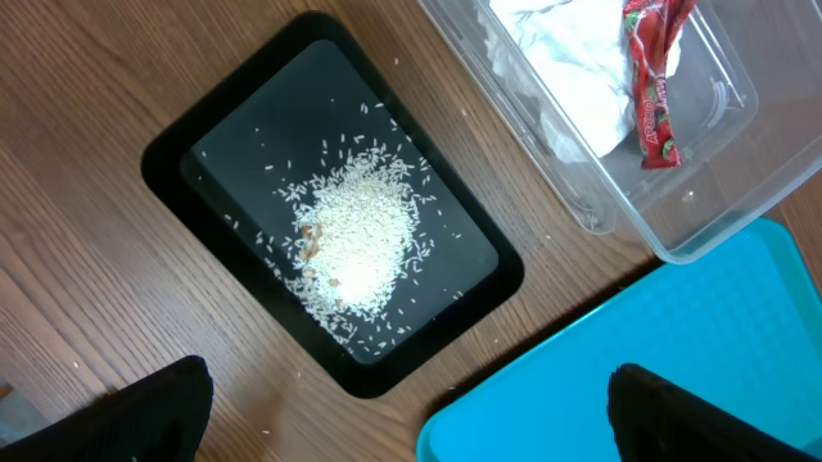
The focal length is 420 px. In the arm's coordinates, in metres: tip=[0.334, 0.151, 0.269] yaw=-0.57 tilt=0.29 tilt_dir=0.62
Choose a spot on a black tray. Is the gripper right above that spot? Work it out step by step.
Black tray: at (280, 109)
Where the gripper would land: (378, 211)
Offset right in the image ≈ -0.081 m
Offset up in the image ≈ 0.085 m
Image right, in the arm's axes = (cos(yaw), sin(yaw)) = (cos(-0.57), sin(-0.57)) = (0.842, -0.540)
Image up, in the arm's axes = (-sin(yaw), cos(yaw)) = (0.540, 0.842)
Move = offset right × image right + offset up × image up = -0.081 × (0.842, -0.540) + 0.085 × (0.540, 0.842) = (-0.022, 0.115) m
Goal = tip + move = (0.334, 0.151) + (-0.022, 0.115) = (0.312, 0.266) m
Distance to move = √((-0.022)² + 0.115²) = 0.117 m
Lined up (within 0.02 m)? 0.117 ≥ 0.02, so no
